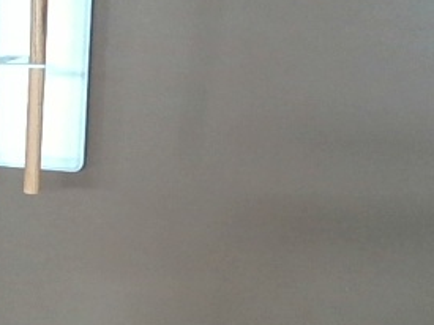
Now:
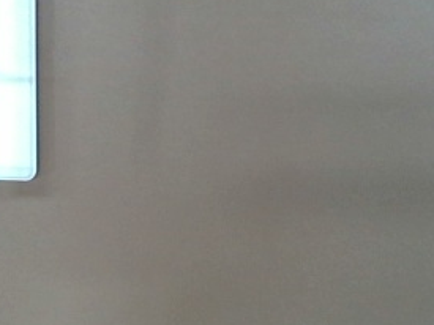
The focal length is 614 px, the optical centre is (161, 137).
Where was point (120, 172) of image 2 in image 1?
[164, 168]
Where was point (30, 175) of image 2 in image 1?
[77, 167]
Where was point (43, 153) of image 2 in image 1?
[91, 147]
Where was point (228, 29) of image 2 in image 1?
[275, 33]
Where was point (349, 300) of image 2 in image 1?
[383, 306]
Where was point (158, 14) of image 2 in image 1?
[209, 17]
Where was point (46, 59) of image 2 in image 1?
[99, 55]
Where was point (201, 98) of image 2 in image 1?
[246, 99]
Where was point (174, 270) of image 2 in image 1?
[212, 267]
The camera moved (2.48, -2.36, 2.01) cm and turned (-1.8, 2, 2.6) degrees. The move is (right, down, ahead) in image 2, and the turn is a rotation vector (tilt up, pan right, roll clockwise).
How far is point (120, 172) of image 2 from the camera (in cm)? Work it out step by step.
Same point in image 1: (164, 168)
Lens distortion: small
Without the rotation = (164, 168) rotated by (1.8, -2, -2.6) degrees = (144, 149)
Shift in x = 144 − 120 = 24 px
Pixels from centre = 144 − 161 = -17 px
Depth = (focal length × move right − pixels from centre × move ahead) ÷ shift = (614 × 2.48 − (-17) × 2.01) ÷ 24 = (1522.72 − (-34.17)) ÷ 24 = 1556.89 ÷ 24 = 64.9 cm
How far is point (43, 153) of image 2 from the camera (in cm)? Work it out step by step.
Same point in image 1: (91, 147)
Lens distortion: small
Without the rotation = (91, 147) rotated by (1.8, -2, -2.6) degrees = (69, 131)
Shift in x = 69 − 43 = 26 px
Pixels from centre = 69 − 161 = -92 px
Depth = (focal length × move right − pixels from centre × move ahead) ÷ shift = (614 × 2.48 − (-92) × 2.01) ÷ 26 = (1522.72 − (-184.92)) ÷ 26 = 1707.64 ÷ 26 = 65.7 cm
